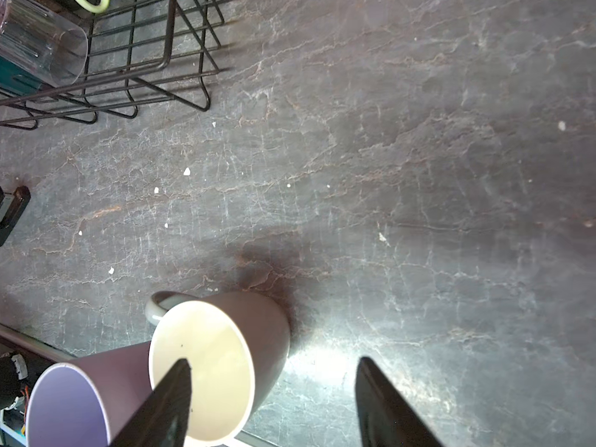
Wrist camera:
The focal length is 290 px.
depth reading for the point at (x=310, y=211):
0.271 m
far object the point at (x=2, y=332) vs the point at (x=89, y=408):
The point at (x=2, y=332)
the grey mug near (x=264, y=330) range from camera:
0.203 m
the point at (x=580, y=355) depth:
0.210 m
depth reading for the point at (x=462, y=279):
0.232 m
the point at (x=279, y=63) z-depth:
0.289 m
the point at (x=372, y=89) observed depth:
0.260 m
